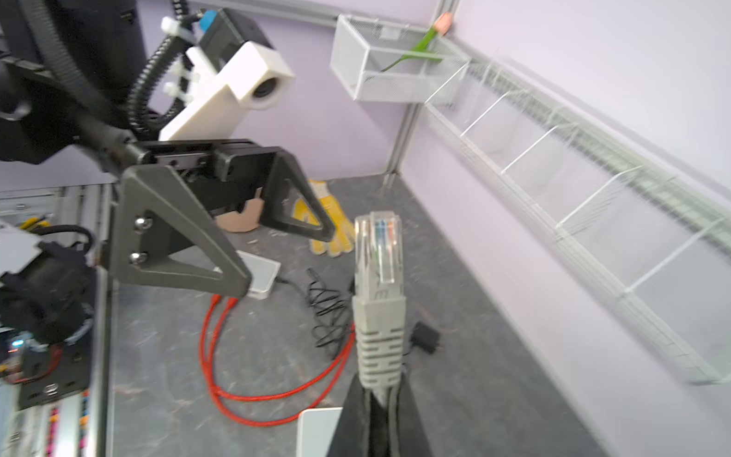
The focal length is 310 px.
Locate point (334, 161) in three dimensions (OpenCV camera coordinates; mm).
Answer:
(-88, -186, 912)

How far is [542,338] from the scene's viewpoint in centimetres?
66.0

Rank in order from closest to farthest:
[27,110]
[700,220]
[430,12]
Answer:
[27,110] < [700,220] < [430,12]

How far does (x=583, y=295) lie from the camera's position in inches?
22.97

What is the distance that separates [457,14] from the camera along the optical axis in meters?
0.704

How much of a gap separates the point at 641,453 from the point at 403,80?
30.43 inches

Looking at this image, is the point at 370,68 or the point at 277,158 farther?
the point at 370,68

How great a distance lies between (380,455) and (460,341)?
24.33 inches

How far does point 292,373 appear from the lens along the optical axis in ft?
1.712

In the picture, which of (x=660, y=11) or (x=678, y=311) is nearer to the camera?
(x=660, y=11)

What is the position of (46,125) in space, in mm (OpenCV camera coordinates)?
(-228, -70, 228)

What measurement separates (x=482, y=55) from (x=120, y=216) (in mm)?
718

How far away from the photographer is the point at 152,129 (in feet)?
0.706

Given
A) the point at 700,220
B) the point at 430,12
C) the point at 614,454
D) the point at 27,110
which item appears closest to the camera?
the point at 27,110

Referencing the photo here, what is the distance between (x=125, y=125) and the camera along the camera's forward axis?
0.218 metres

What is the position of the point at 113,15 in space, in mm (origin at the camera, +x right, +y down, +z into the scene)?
(-156, -124, 191)

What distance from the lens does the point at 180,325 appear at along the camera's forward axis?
52.8 cm

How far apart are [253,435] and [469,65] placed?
767mm

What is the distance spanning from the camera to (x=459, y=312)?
681mm

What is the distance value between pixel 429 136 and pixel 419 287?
0.410m

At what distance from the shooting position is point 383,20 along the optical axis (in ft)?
2.237

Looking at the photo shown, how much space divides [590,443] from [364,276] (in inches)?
28.01

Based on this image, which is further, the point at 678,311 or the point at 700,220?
the point at 678,311
